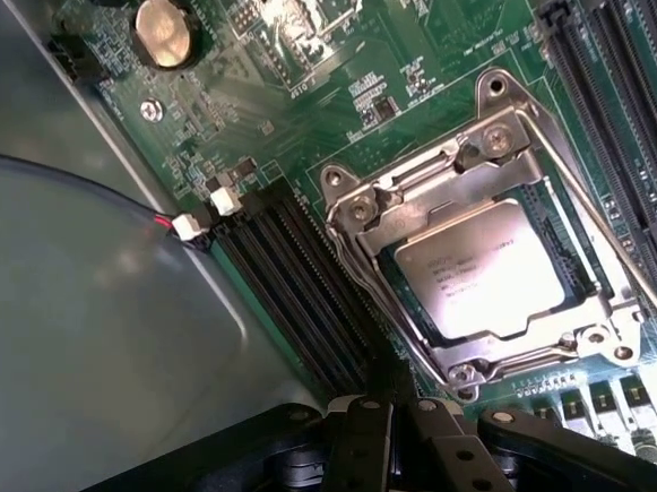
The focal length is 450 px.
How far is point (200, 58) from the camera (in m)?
0.144
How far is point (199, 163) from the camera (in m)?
0.161
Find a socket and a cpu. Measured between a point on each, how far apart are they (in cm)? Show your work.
Socket: pixel (362, 209), depth ≈ 14.4 cm
Cpu: pixel (480, 272), depth ≈ 13.8 cm
Difference across the image ≈ 4.2 cm
Depth difference = 14.4 − 13.8 = 0.6 cm
Distance = √(difference across the image² + depth difference²) = √(4.2² + 0.6²) = 4.2 cm
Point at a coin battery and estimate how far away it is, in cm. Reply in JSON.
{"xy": [164, 33], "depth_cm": 13.8}
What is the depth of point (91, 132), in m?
0.155
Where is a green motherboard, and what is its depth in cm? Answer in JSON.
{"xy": [400, 78], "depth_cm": 12.9}
